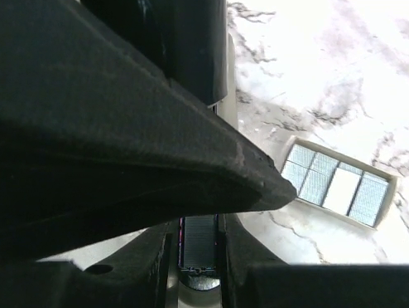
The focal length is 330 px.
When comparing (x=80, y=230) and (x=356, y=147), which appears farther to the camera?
(x=356, y=147)

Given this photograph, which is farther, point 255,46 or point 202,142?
point 255,46

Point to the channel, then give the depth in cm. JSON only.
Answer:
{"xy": [199, 244], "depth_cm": 11.8}

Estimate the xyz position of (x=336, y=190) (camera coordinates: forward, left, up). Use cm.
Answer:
(16.2, -6.7, -1.9)

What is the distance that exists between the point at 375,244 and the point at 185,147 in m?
0.153

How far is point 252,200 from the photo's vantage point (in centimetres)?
7.6

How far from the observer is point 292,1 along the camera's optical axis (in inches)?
8.09

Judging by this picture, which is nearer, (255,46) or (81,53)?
(81,53)

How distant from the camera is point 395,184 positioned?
0.156m

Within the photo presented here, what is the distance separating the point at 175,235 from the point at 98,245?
86 millimetres

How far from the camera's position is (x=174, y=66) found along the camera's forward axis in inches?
2.57

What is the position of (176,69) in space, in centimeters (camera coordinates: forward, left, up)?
(6.6, 0.5, 1.7)

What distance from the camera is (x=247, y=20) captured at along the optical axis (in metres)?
0.206

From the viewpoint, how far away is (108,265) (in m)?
0.078

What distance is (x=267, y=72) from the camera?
0.195 m

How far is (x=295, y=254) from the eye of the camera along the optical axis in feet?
0.547

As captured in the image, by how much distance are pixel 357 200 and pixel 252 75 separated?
0.093 metres

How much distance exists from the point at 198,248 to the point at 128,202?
0.057m
